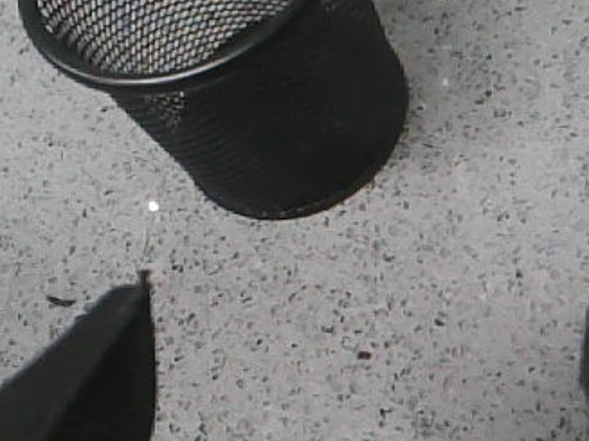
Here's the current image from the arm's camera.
> I need to center on the bucket at (222, 22). Shift left or right? Answer in a sentence.
In the photo, the bucket at (222, 22) is found to the left of the gripper.
> Determine if the end effector, advanced 400 millimetres along its pointing direction, would still be short of the bucket at (222, 22). Reply YES or NO.
NO
